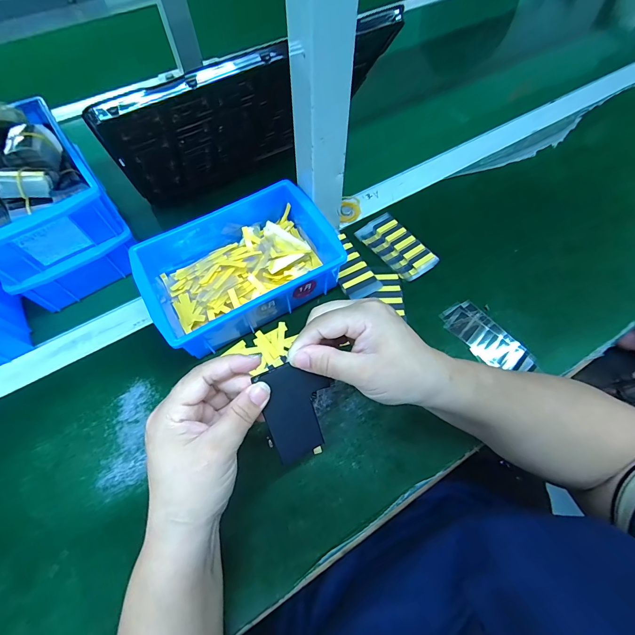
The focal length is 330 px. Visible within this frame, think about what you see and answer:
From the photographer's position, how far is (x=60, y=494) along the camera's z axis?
0.301 meters

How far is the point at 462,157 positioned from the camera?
1.633 feet

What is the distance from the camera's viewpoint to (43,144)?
33.5cm

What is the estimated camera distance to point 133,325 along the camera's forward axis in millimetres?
381

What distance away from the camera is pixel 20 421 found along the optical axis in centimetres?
33.3

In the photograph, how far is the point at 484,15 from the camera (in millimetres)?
1313

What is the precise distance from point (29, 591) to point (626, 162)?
85.2 cm

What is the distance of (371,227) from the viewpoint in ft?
1.411

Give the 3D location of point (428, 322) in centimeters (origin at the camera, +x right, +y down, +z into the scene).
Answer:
(12.7, 0.6, 38.0)

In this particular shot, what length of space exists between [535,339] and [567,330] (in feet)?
0.130

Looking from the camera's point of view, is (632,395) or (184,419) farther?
(632,395)

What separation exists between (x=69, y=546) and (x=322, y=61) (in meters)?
0.450

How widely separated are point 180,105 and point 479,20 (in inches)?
65.23

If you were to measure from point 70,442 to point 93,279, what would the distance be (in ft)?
0.590

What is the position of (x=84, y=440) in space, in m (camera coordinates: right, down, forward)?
(-0.227, 0.120, 0.322)

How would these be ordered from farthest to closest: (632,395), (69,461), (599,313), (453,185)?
(632,395) > (453,185) > (599,313) > (69,461)

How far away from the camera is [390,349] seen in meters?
0.215

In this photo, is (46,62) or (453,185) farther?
(46,62)

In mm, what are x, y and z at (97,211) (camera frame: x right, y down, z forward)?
(-220, -105, 330)

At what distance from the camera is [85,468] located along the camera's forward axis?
31.2 centimetres

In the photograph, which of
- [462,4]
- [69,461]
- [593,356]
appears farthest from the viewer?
[462,4]

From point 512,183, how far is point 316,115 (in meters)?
0.334

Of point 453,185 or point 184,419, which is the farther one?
point 453,185
